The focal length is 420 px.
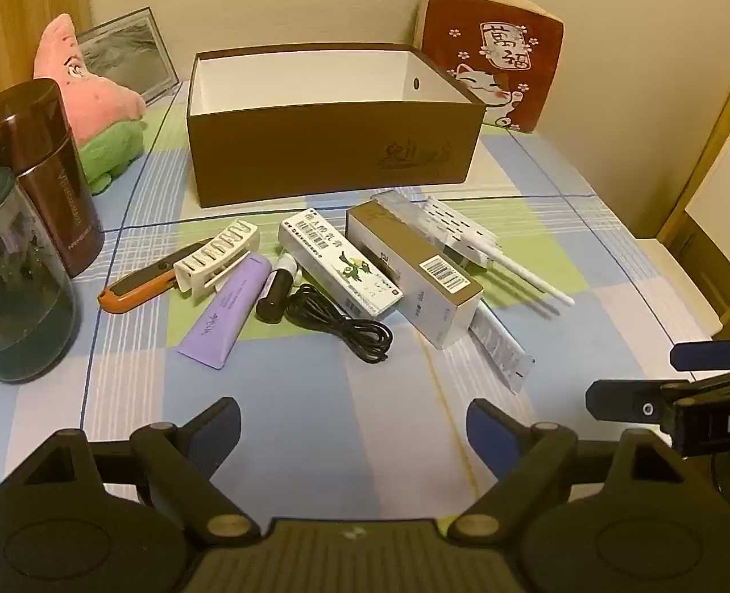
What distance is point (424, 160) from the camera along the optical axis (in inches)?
19.78

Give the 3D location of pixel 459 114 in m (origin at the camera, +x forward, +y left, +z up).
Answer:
(0.461, -0.112, 0.215)

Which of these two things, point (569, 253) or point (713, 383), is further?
point (569, 253)

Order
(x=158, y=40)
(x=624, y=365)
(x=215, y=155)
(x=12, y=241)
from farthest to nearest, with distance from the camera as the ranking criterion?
(x=158, y=40) → (x=215, y=155) → (x=624, y=365) → (x=12, y=241)

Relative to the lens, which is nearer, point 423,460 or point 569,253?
point 423,460

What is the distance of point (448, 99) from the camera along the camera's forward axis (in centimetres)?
54.0

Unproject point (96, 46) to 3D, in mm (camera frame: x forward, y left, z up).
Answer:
(494, 430, 408)

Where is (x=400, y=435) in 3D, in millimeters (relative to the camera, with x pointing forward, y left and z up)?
(307, -27, -104)

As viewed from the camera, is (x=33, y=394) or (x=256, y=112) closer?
(x=33, y=394)

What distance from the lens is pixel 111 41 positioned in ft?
1.702

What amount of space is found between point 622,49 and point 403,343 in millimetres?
1103

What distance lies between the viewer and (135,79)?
0.592 meters

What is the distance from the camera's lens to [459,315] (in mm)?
336

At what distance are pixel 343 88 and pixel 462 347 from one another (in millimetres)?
484

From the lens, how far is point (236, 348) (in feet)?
1.125

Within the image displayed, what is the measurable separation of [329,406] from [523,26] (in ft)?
2.078

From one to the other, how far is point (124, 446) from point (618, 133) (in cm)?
141.6

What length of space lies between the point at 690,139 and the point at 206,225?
5.411 feet

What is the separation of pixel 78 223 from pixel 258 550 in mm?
418

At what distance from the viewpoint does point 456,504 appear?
0.273 metres

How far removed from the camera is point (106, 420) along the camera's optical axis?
28.0 centimetres

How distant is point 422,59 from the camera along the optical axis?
58.3 cm

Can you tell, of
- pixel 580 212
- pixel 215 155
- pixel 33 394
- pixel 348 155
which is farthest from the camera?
pixel 580 212
